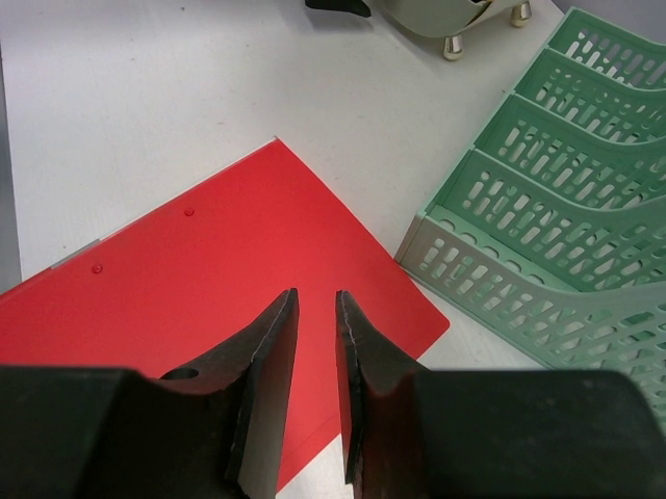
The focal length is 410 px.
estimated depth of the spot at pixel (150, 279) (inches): 13.1
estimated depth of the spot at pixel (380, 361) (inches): 3.3
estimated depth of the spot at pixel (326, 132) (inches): 17.1
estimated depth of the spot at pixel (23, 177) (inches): 15.1
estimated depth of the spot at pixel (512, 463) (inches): 1.2
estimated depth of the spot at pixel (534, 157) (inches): 15.4
